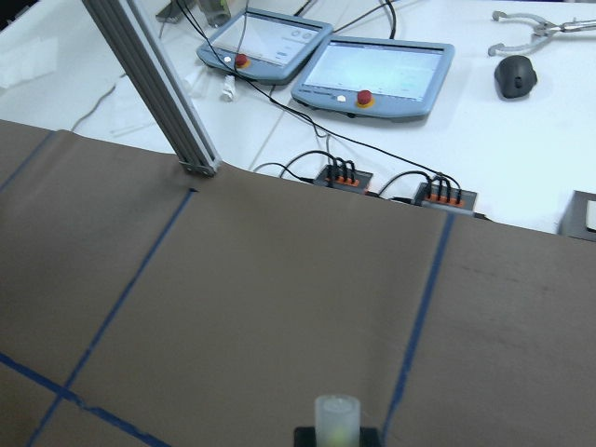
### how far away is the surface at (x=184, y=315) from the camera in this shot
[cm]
60.5

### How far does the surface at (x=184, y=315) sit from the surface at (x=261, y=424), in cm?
19.0

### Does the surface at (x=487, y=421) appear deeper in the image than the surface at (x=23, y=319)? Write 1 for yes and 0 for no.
0

